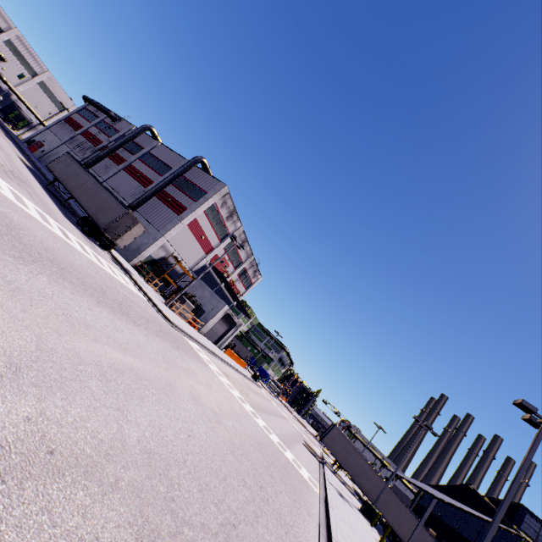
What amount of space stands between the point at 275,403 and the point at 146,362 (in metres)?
50.1

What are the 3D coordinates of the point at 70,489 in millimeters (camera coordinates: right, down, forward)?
(-2468, 2698, 3340)

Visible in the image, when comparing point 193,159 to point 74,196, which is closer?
point 74,196

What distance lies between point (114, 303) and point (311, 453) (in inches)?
1203

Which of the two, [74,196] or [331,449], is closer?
[74,196]

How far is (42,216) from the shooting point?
14594mm

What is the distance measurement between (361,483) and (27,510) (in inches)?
1511

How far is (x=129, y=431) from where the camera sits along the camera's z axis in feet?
17.5

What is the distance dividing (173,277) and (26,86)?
66372 mm

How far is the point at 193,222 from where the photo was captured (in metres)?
34.0

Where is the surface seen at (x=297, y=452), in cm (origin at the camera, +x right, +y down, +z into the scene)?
(226, 1539, 2295)

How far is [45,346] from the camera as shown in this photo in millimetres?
5289

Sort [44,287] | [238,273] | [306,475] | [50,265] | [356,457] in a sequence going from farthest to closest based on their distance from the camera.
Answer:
[238,273] → [356,457] → [306,475] → [50,265] → [44,287]

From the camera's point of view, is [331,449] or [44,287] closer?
[44,287]

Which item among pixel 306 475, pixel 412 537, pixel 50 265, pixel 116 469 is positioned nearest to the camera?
pixel 116 469

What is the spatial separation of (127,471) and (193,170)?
37.7 metres

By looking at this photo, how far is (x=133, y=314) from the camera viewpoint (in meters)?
13.7

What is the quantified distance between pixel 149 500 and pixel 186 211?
1250 inches

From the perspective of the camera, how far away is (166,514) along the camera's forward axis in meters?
4.36

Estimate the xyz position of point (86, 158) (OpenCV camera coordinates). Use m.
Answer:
(-28.99, -17.66, 42.66)

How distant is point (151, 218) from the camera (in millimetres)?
33625

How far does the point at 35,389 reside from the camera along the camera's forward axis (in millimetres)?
4184

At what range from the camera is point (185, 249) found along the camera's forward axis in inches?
1399
